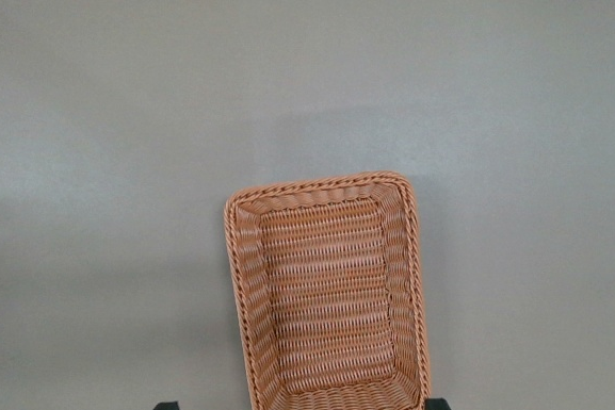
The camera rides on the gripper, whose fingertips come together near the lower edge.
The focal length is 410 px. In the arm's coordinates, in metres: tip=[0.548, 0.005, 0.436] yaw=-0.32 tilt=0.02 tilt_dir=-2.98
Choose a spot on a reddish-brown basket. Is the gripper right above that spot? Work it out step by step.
Reddish-brown basket: pixel (324, 249)
Where the gripper would land: (325, 262)
Error right in the image: about -0.002 m
Error up in the image: about 0.017 m
Image right, in the arm's axes = (cos(yaw), sin(yaw)) = (cos(-0.32), sin(-0.32)) = (0.949, -0.315)
Image up, in the arm's axes = (-sin(yaw), cos(yaw)) = (0.315, 0.949)
Move = error right * image right + error up * image up = -0.002 * (0.949, -0.315) + 0.017 * (0.315, 0.949) = (0.003, 0.017) m
Goal = tip + move = (0.548, 0.005) + (0.003, 0.017) = (0.551, 0.022) m
Length of the move = sqrt(0.003^2 + 0.017^2) = 0.017 m
Lined up (within 0.02 m)? 0.017 < 0.02, so yes
